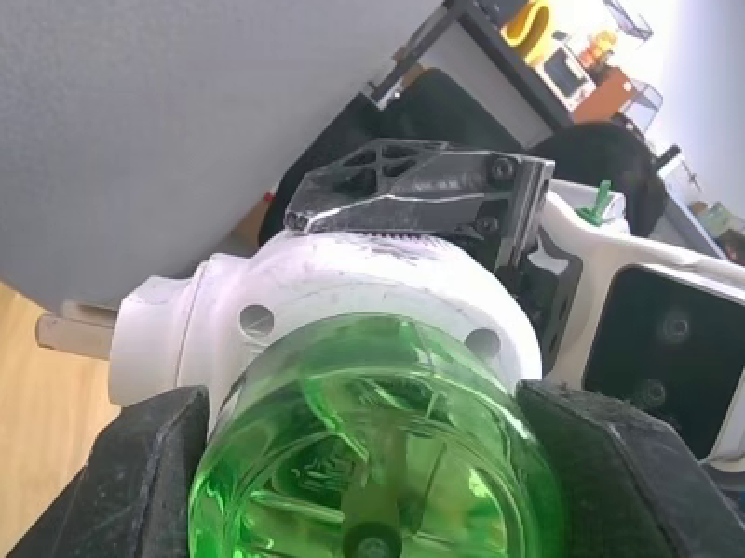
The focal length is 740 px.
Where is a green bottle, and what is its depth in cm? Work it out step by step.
Location: (371, 532)
Edges: (190, 509), (563, 509)
Size in the image = 563 - 190 = 373 px
Physical size: about 4.1 cm
Depth = focal length * physical size / size in the image = 740 * 4.1 / 373 = 8.1 cm
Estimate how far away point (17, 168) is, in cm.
76.2
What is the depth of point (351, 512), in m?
0.084
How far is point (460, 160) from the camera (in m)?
0.162
